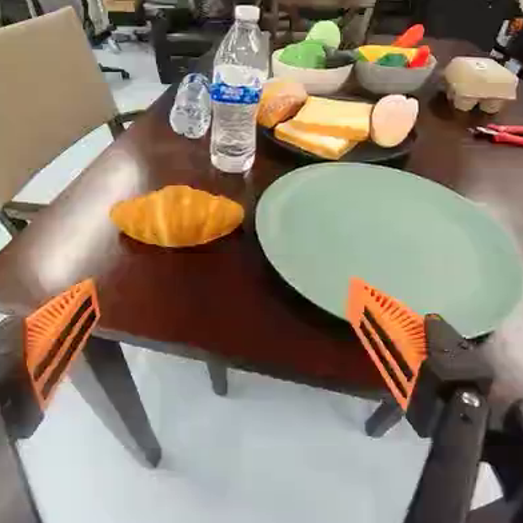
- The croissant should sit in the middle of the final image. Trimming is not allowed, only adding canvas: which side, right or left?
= left
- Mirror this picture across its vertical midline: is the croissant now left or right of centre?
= right
